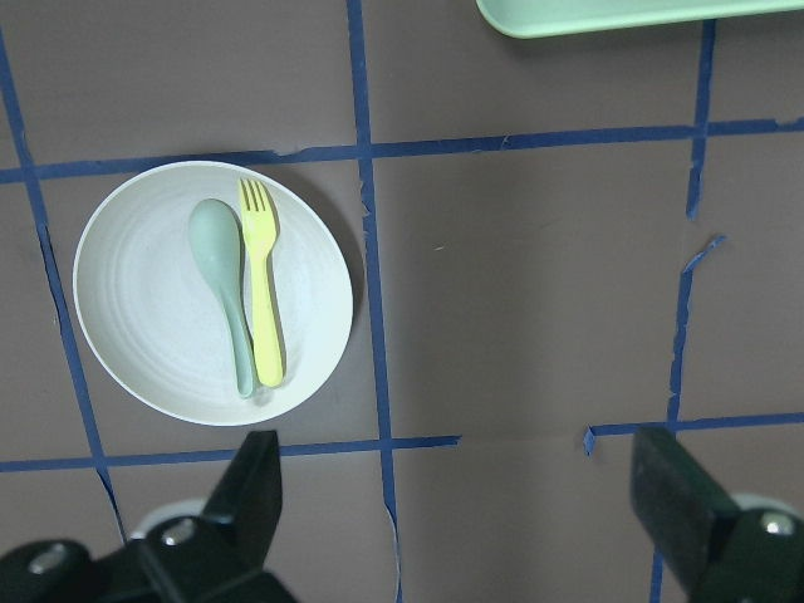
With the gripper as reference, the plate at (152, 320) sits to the left.
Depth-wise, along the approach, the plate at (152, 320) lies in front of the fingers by 28.5 cm.
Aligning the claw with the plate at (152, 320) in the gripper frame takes 21.7 cm to the left and 3.8 cm down.
